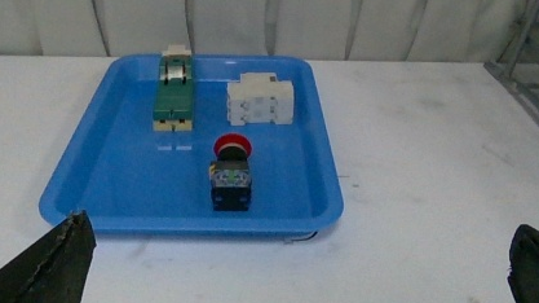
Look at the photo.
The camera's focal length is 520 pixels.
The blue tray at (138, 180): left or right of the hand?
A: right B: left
B: left
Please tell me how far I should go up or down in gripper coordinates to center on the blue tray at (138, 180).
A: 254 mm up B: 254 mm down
B: 254 mm down
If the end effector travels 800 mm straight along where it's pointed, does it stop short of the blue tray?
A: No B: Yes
A: No
